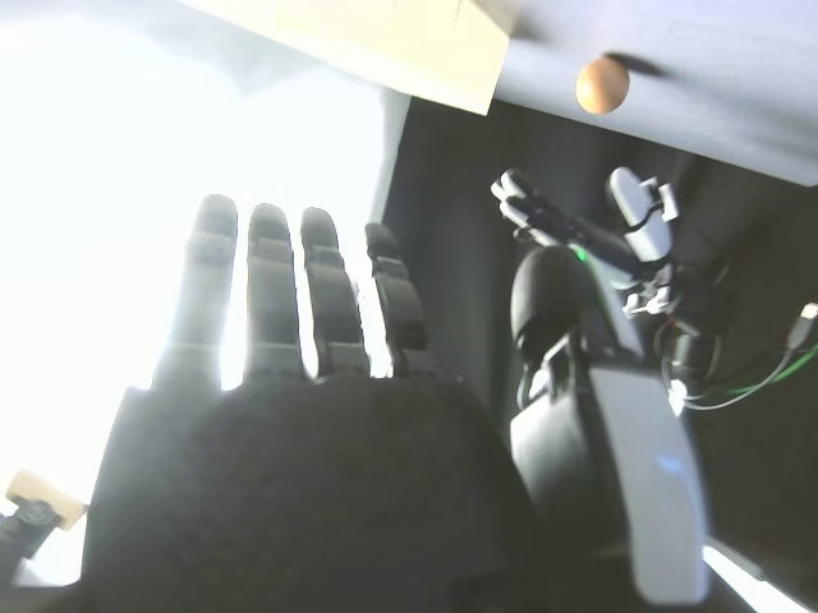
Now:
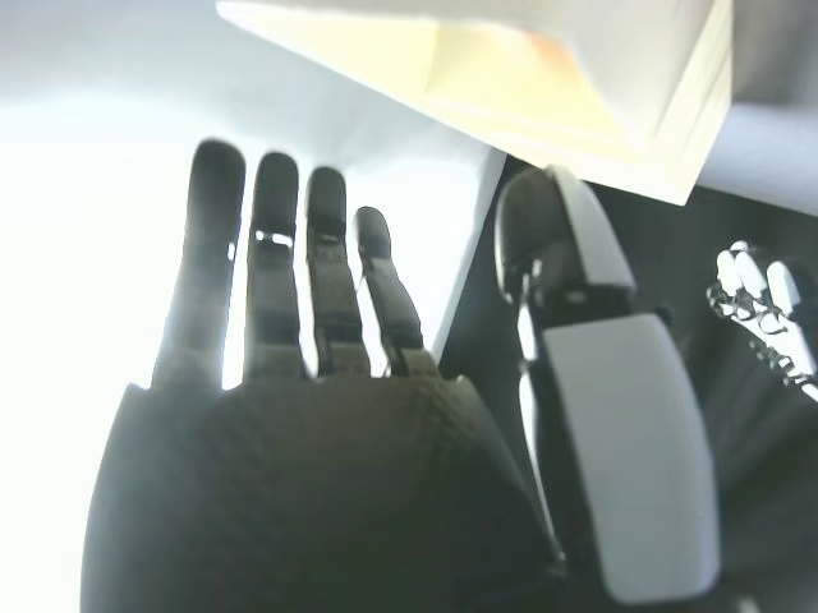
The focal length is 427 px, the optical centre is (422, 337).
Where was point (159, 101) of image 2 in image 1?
[87, 26]
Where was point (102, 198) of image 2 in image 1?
[44, 108]
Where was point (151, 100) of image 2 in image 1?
[80, 25]
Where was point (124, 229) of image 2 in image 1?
[64, 136]
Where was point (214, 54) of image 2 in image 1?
out of view
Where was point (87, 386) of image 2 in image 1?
[41, 271]
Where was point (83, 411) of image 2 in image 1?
[39, 294]
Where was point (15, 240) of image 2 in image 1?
out of view
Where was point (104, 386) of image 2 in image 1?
[55, 272]
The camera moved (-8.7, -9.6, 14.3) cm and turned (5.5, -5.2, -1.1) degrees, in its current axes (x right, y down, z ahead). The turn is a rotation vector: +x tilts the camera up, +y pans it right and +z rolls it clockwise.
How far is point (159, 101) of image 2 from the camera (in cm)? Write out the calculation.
Match in image 1: (87, 26)
Lens distortion: too large to triangulate
Estimated depth ≈ 39.8 cm
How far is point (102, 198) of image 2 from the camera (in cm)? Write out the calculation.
Match in image 1: (44, 108)
Lens distortion: too large to triangulate
Estimated depth ≈ 40.4 cm
